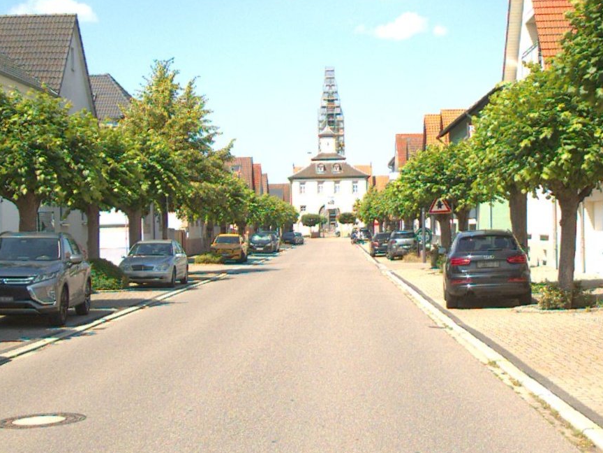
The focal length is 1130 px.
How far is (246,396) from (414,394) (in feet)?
5.43

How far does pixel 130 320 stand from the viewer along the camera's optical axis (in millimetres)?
22150

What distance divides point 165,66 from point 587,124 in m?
28.3

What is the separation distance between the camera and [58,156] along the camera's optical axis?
2455cm

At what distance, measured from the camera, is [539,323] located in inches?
740

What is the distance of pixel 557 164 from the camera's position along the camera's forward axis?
20.9 meters

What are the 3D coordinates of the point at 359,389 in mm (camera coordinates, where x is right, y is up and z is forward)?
(574, -1543, 11185)

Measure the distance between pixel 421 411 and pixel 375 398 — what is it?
84 centimetres

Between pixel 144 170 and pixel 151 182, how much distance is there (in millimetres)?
478

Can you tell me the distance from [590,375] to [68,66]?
3395 cm

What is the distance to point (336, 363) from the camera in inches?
527

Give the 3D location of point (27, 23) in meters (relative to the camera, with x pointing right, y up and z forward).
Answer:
(-10.48, 7.41, 43.58)

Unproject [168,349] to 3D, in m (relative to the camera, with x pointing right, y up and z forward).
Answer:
(-1.83, -1.63, 15.64)

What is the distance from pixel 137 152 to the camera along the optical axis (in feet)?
129

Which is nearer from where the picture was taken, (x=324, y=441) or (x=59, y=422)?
(x=324, y=441)

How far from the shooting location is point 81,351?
53.1ft

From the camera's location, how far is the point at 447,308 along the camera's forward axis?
23755mm

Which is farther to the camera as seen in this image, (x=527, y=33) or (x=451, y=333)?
(x=527, y=33)

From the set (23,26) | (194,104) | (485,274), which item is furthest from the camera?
(194,104)

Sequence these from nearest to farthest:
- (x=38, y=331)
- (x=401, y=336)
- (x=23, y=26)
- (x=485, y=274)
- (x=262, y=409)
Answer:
1. (x=262, y=409)
2. (x=401, y=336)
3. (x=38, y=331)
4. (x=485, y=274)
5. (x=23, y=26)

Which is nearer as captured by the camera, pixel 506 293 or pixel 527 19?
pixel 506 293

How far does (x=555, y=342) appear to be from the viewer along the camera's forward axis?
51.3 ft

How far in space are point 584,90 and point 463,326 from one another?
6.63 m
